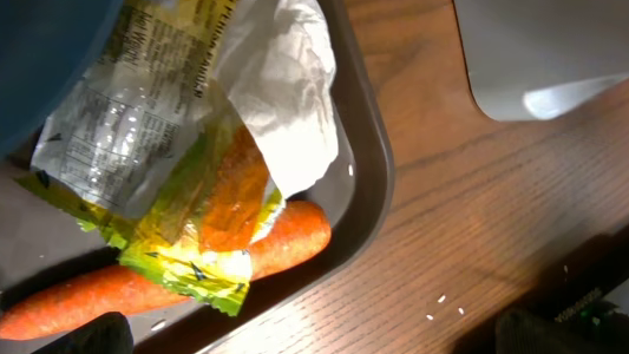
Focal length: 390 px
Please say whether the carrot near <111, 289> appears left or right of the brown serving tray near <13, 246> in the photo.
[A] left [B] right
[B]

Would 3.3 centimetres of travel straight ahead put the fingertips further forward than the carrot near <111, 289>?
[A] Yes [B] No
[B]

